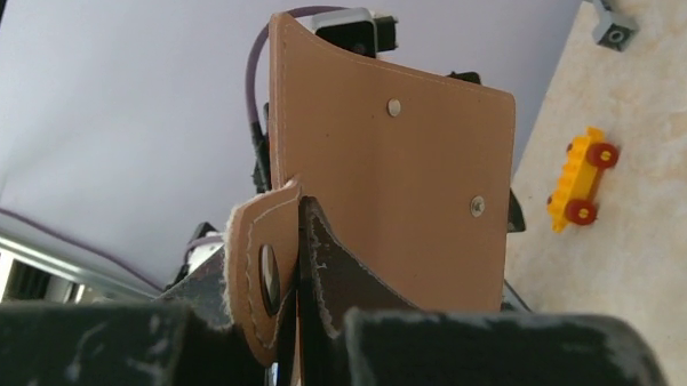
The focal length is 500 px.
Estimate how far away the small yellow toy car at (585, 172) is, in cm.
54.2
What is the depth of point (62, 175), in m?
0.895
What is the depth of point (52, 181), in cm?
89.9
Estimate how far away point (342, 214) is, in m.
0.157
